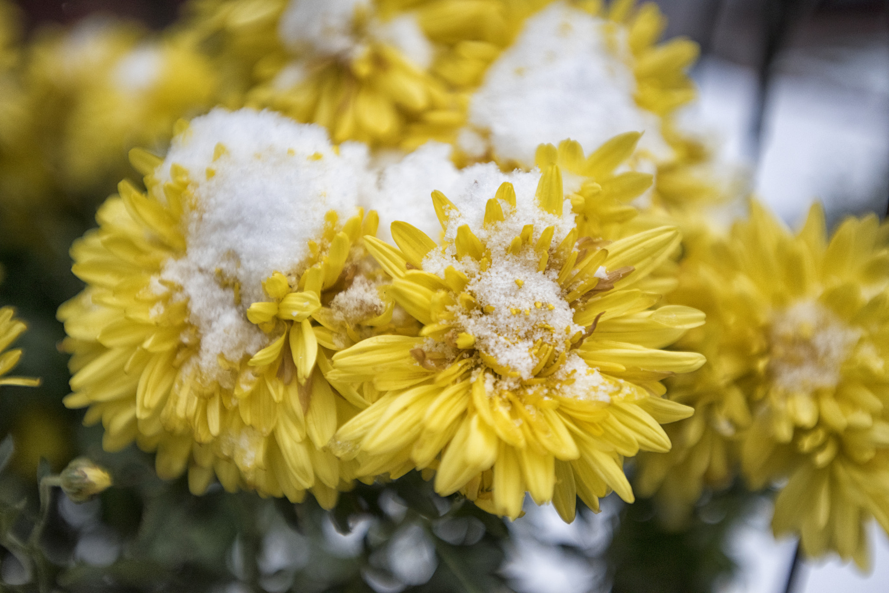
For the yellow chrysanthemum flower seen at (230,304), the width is 6 centimeters.
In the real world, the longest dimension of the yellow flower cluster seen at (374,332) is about 9 centimeters.
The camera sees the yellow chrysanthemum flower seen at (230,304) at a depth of 11 centimeters.
